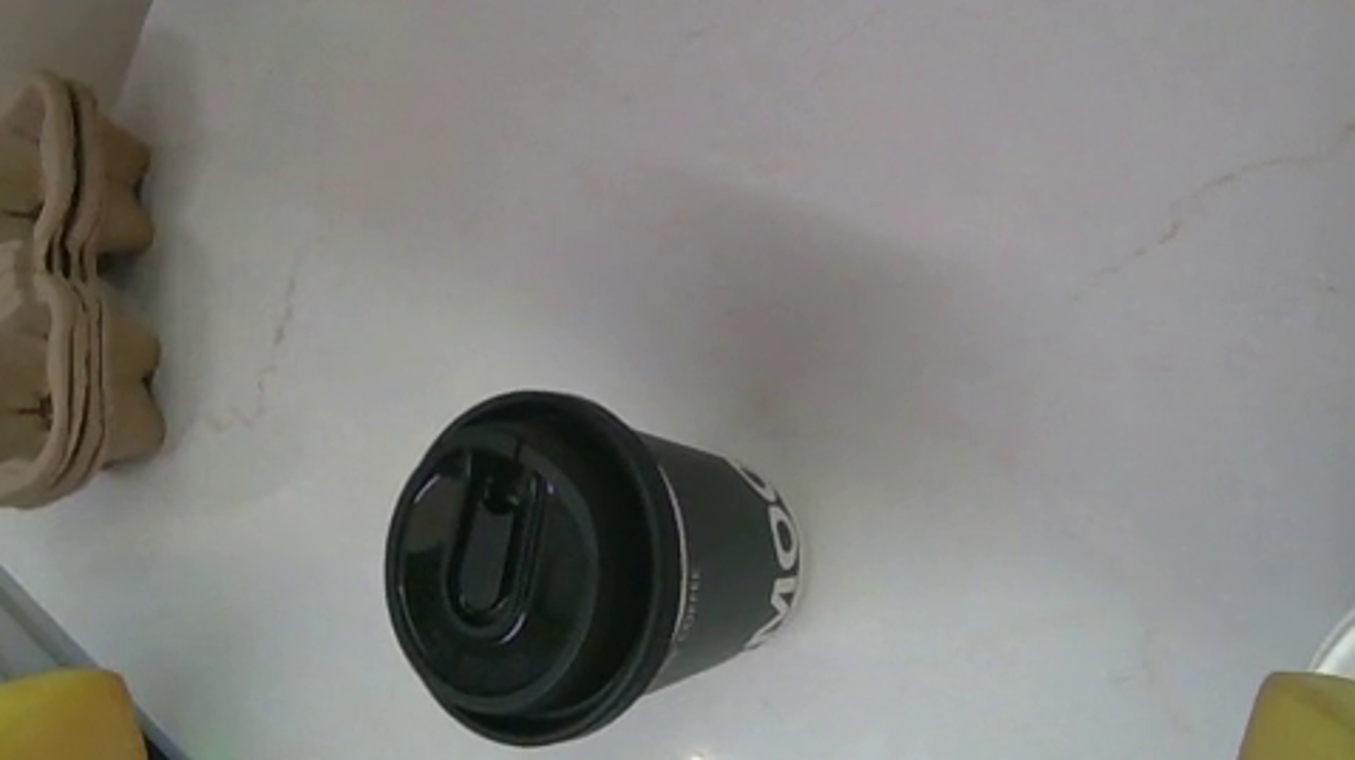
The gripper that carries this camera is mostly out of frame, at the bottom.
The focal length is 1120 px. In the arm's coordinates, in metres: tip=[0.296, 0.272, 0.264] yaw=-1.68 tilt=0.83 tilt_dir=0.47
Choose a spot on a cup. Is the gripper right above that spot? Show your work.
Cup: at (582, 560)
Going straight down, the gripper lands at: (1155, 612)
Gap right in the image ≈ -0.105 m
Gap up in the image ≈ 0.014 m
Image right, in the arm's axes = (cos(yaw), sin(yaw)) = (cos(-1.68), sin(-1.68)) = (-0.109, -0.994)
Image up, in the arm's axes = (-sin(yaw), cos(yaw)) = (0.994, -0.109)
Move = gap right × image right + gap up × image up = -0.105 × (-0.109, -0.994) + 0.014 × (0.994, -0.109) = (0.025, 0.103) m
Goal = tip + move = (0.296, 0.272) + (0.025, 0.103) = (0.321, 0.375) m
Distance to move = √(0.025² + 0.103²) = 0.106 m
Lined up (within 0.02 m)? 0.106 ≥ 0.02, so no
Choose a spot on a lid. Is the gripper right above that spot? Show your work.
Lid: at (520, 571)
Going straight down, the gripper lands at: (1155, 612)
Gap right in the image ≈ -0.123 m
Gap up in the image ≈ 0.011 m
Image right, in the arm's axes = (cos(yaw), sin(yaw)) = (cos(-1.68), sin(-1.68)) = (-0.109, -0.994)
Image up, in the arm's axes = (-sin(yaw), cos(yaw)) = (0.994, -0.109)
Move = gap right × image right + gap up × image up = -0.123 × (-0.109, -0.994) + 0.011 × (0.994, -0.109) = (0.024, 0.121) m
Goal = tip + move = (0.296, 0.272) + (0.024, 0.121) = (0.320, 0.393) m
Distance to move = √(0.024² + 0.121²) = 0.123 m
Lined up (within 0.02 m)? 0.123 ≥ 0.02, so no
